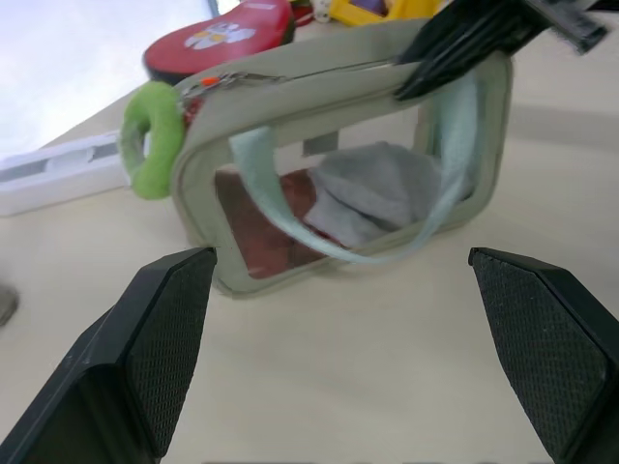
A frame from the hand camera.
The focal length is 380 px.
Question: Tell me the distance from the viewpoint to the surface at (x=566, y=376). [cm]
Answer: Around 6.5 cm.

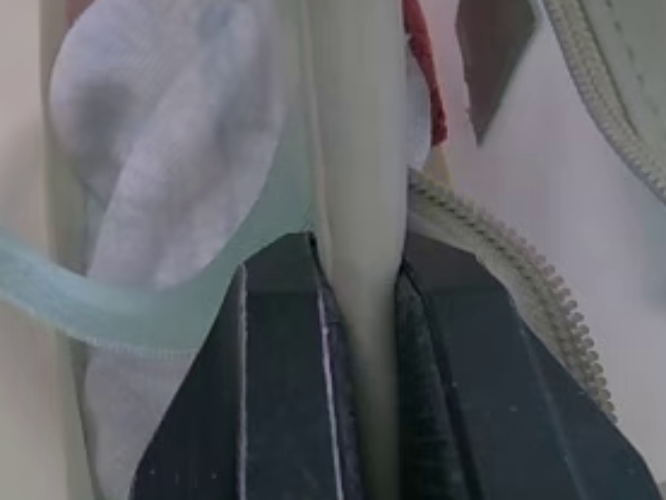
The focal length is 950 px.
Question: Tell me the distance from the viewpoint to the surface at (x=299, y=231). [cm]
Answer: Around 8.8 cm.

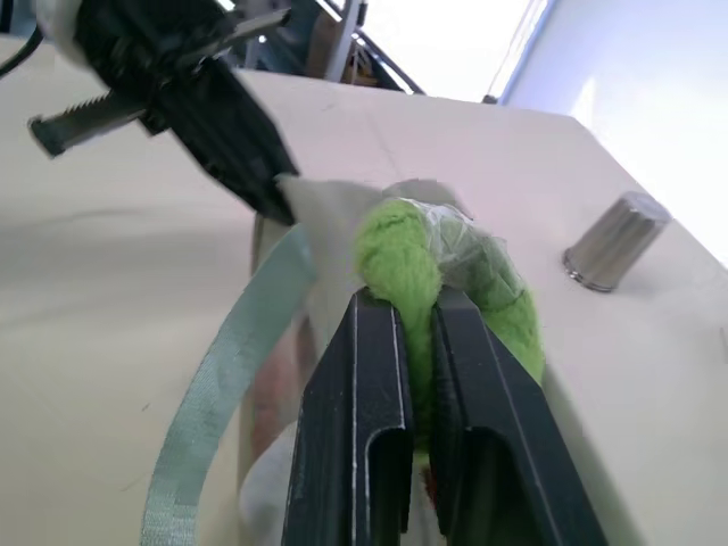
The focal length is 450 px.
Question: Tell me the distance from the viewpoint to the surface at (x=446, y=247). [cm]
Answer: Around 9.9 cm.

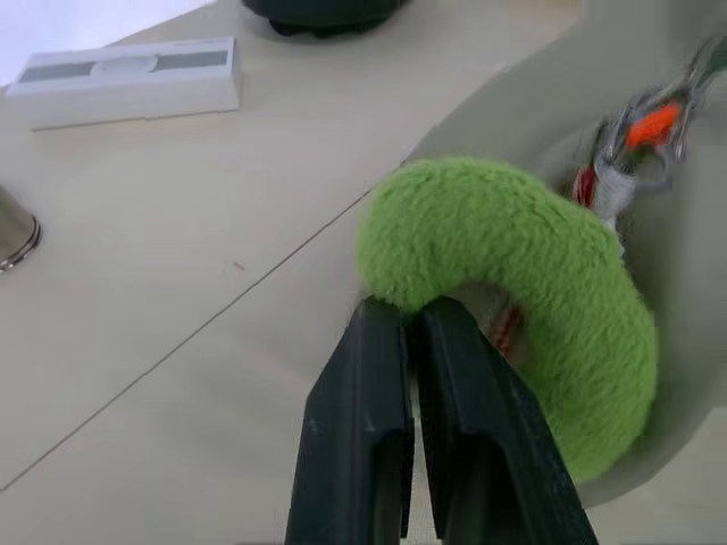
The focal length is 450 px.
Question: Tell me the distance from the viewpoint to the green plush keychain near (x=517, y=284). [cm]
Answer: Around 8.6 cm.

